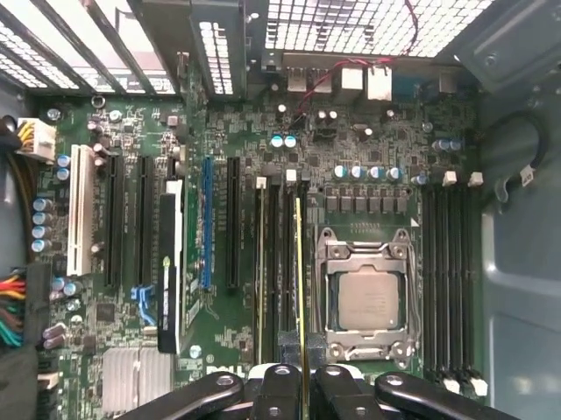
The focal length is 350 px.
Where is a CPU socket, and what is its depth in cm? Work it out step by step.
Position in the image: (371, 318)
Endpoints: (367, 242), (367, 360)
Apparent size = 360 - 242 = 118 px
Physical size ≈ 8.4 cm
Distance from the camera = focal length * physical size / apparent size = 350 * 8.4 / 118 = 24.9 cm
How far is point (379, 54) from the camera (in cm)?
22.3
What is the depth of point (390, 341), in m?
0.246
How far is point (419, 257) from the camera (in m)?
0.258
